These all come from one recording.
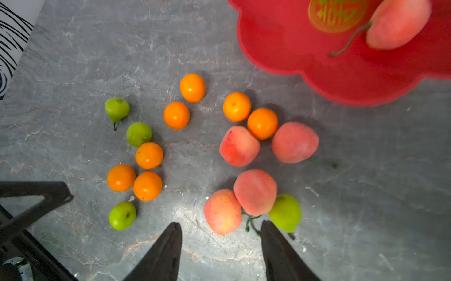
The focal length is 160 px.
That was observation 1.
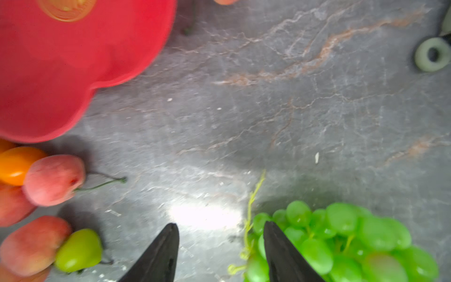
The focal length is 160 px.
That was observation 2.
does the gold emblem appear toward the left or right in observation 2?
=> Left
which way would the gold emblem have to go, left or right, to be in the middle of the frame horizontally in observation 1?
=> Left
